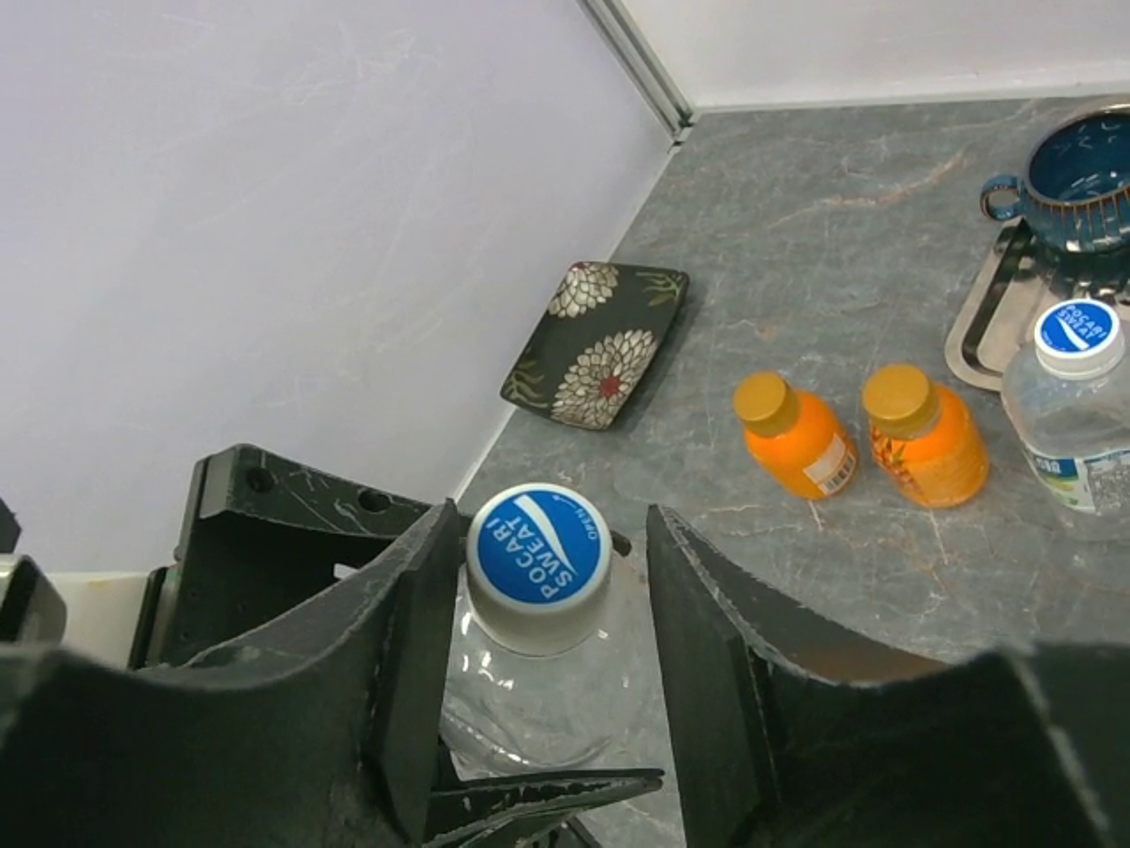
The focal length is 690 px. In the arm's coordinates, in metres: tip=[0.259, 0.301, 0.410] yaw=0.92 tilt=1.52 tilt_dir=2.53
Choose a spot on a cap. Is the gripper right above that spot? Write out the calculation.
Cap: pixel (539, 543)
Spot straight below the gripper: (552, 521)
Error right in the picture: about 0.002 m
Error up in the picture: about -0.009 m
Picture right, in the arm's axes = (cos(yaw), sin(yaw)) = (cos(0.92), sin(0.92)) = (0.606, 0.796)
Picture up, in the arm's axes = (-sin(yaw), cos(yaw)) = (-0.796, 0.606)
Move = error right * picture right + error up * picture up = 0.002 * (0.606, 0.796) + (-0.009) * (-0.796, 0.606) = (0.008, -0.004) m
New position = tip + move = (0.259, 0.301) + (0.008, -0.004) = (0.267, 0.297) m
Length of the move = sqrt(0.008^2 + (-0.004)^2) = 0.009 m
Lined up (within 0.02 m)? 0.009 < 0.02, so yes
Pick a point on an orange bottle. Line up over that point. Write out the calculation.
Orange bottle: pixel (798, 440)
Spot straight below the gripper: (552, 521)
Error right in the picture: about -0.022 m, ignoring height (the point only appears right of the landing spot because of the viewpoint)
Error up in the picture: about 0.201 m
Picture right, in the arm's axes = (cos(yaw), sin(yaw)) = (cos(0.92), sin(0.92)) = (0.606, 0.796)
Picture up, in the arm's axes = (-sin(yaw), cos(yaw)) = (-0.796, 0.606)
Move = error right * picture right + error up * picture up = -0.022 * (0.606, 0.796) + 0.201 * (-0.796, 0.606) = (-0.173, 0.104) m
New position = tip + move = (0.259, 0.301) + (-0.173, 0.104) = (0.086, 0.405) m
Length of the move = sqrt((-0.173)^2 + 0.104^2) = 0.202 m
Lined up before moving (within 0.02 m)? 0.202 >= 0.02, so no
